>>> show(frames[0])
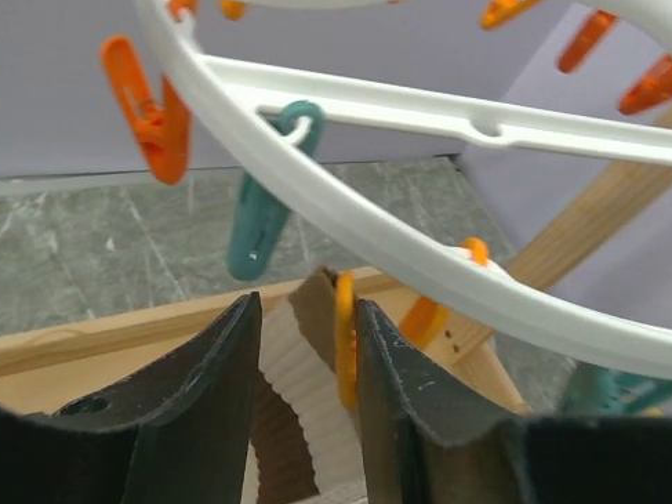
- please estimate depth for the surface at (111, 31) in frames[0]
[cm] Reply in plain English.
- About 55 cm.
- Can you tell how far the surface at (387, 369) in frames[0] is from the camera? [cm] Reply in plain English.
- I'd estimate 9 cm.
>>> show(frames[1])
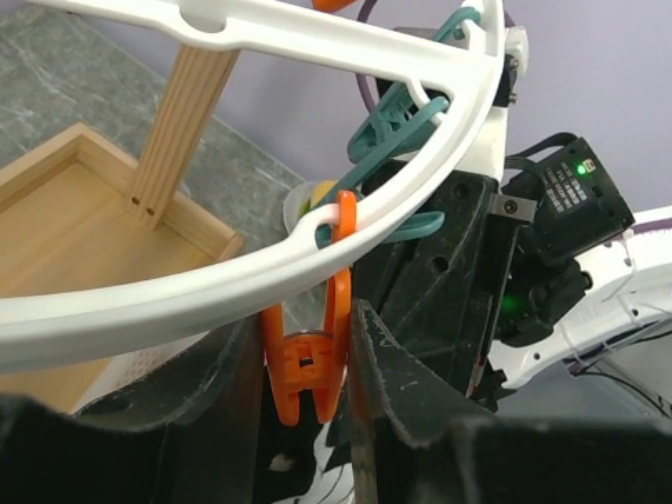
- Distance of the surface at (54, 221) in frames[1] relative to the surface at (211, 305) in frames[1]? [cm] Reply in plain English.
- Roughly 56 cm in a straight line.
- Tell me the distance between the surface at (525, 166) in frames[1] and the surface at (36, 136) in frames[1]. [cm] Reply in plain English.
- My estimate is 57 cm.
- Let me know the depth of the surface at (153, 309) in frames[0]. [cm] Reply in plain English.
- About 54 cm from the camera.
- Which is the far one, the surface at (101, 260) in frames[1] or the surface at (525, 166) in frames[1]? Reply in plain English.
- It's the surface at (101, 260) in frames[1].
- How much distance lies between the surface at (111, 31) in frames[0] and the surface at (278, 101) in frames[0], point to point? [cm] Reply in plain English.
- approx 49 cm
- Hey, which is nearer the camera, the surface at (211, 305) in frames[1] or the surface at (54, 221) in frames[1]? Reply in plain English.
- The surface at (211, 305) in frames[1] is the nearer one.
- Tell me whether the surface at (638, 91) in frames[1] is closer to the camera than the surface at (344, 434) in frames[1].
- no
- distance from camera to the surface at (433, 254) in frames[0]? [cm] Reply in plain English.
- About 13 cm.
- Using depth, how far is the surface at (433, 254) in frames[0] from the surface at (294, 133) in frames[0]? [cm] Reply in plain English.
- Around 5 cm.
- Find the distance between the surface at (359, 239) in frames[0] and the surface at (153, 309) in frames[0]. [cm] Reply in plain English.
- roughly 45 cm
